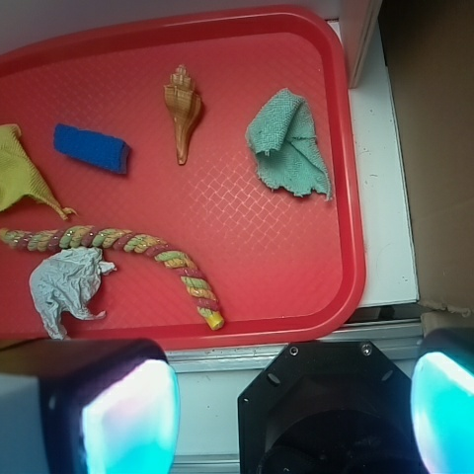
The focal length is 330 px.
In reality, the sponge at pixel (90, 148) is 3.2 cm wide.
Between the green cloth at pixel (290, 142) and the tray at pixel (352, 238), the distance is 10.4 cm.
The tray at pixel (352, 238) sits 29.7 cm from the camera.
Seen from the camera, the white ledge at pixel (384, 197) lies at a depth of 31.2 cm.
